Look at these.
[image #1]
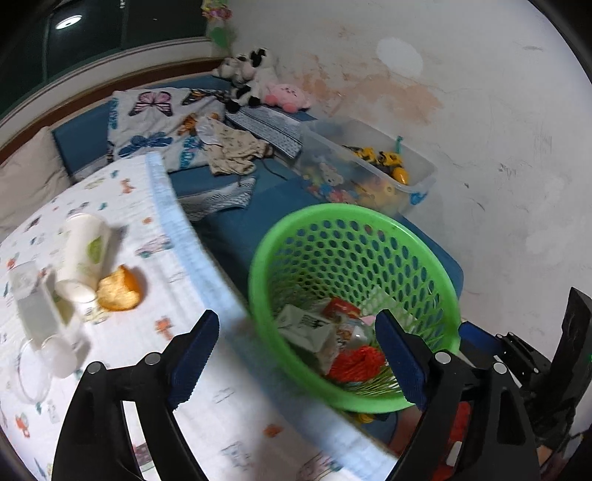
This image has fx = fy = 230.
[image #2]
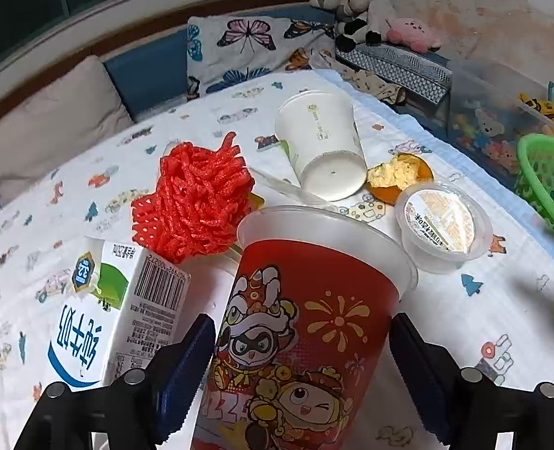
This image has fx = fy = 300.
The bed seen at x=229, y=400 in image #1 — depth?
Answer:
~6 inches
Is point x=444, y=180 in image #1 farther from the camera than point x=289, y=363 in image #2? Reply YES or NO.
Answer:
YES
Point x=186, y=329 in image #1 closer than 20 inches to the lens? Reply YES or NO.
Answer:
YES
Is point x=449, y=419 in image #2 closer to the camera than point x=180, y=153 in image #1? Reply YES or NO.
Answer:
YES
